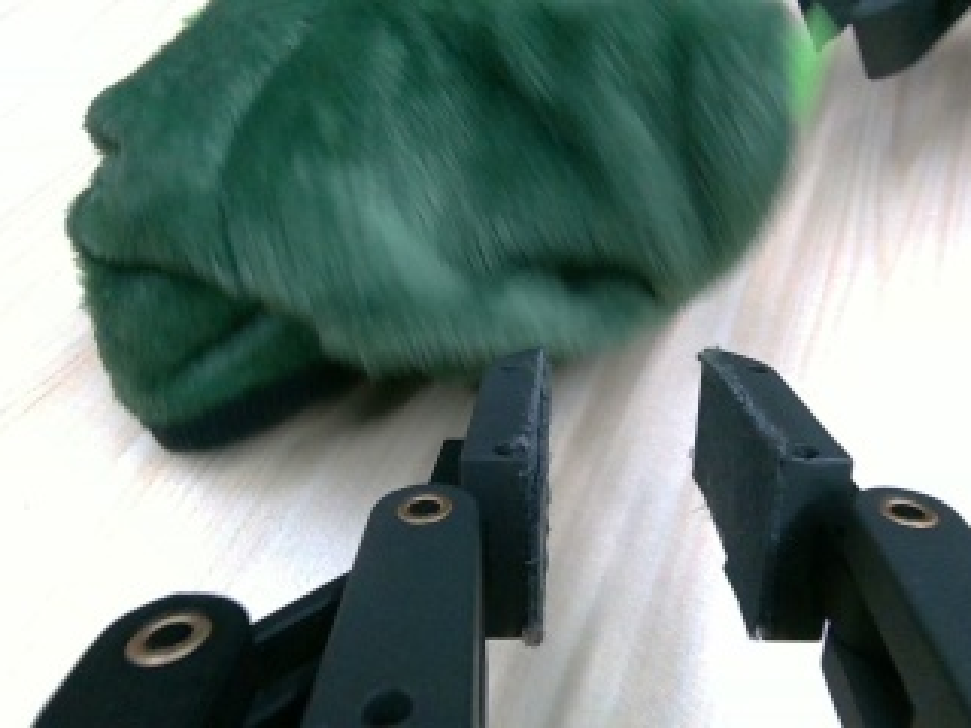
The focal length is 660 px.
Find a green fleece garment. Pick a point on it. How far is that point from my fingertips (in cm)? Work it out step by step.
Where the fingertips would meet: pixel (627, 402), depth ~ 11.2 cm
Green fleece garment: pixel (423, 186), depth ~ 13.1 cm
Forward = object depth - fingertip depth = 13.1 - 11.2 = 1.9 cm
Right of the fingertips ~ -3.9 cm
Down from the fingertips ~ -4.2 cm
Distance = sqrt(forward**2 + right**2 + down**2) = sqrt(1.9**2 + (-3.9)**2 + (-4.2)**2) = 6.0 cm
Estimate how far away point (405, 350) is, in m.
0.13
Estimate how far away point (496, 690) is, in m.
0.13
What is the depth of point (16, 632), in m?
0.13
